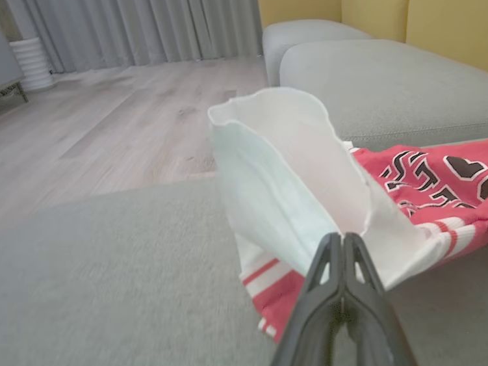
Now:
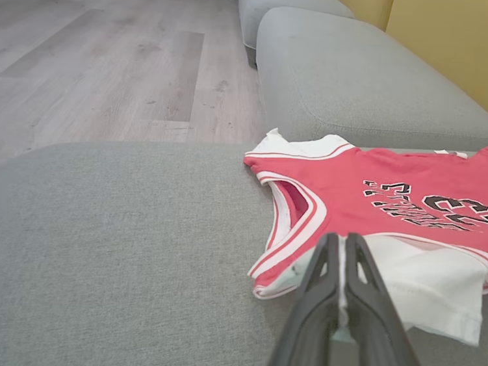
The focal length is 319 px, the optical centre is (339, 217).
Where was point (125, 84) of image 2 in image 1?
[166, 146]
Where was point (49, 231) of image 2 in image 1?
[11, 296]
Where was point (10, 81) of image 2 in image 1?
[68, 162]
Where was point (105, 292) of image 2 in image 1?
out of view
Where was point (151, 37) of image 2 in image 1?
[189, 102]
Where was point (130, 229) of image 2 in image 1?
[94, 282]
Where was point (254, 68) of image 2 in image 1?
hidden
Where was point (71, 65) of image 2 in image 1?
[120, 140]
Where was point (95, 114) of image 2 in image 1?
[139, 178]
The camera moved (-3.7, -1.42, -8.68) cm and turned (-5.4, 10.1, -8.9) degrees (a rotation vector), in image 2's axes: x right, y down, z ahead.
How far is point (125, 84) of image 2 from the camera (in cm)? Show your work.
Match in image 1: (166, 146)
Lens distortion: too large to triangulate
Depth ~ 127.9 cm
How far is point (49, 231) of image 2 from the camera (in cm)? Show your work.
Match in image 1: (11, 296)
Lens distortion: too large to triangulate
Depth ~ 27.6 cm
